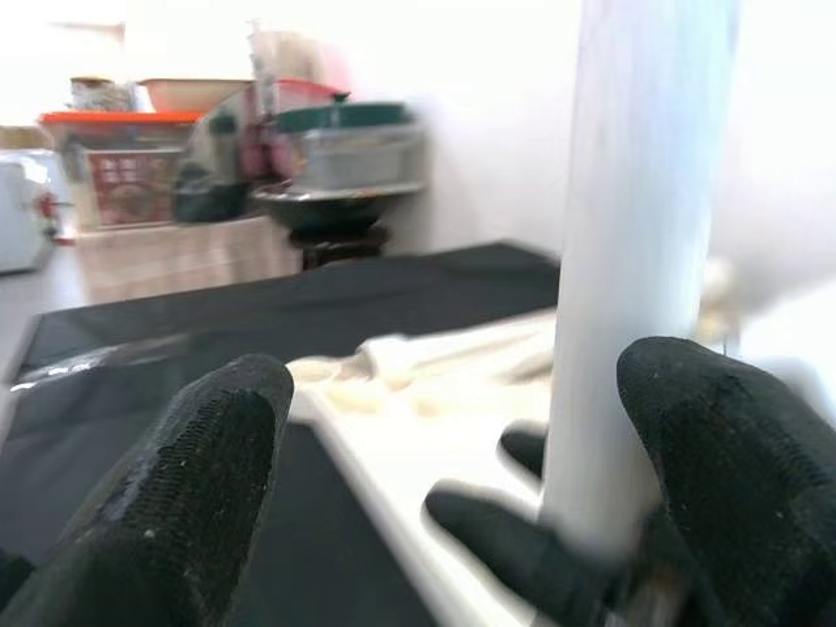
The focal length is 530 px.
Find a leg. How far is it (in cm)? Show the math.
Location: (642, 250)
Opposite edges: (562, 263), (701, 275)
Size in pixels = √((701 - 562)² + (275 - 263)²) = 140 px
True size ≈ 3.1 cm
Distance from the camera = focal length · true size / size in pixels = 530 · 3.1 / 140 = 11.7 cm
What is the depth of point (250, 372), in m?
0.08
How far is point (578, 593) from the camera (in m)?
0.13
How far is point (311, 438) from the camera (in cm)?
46.6
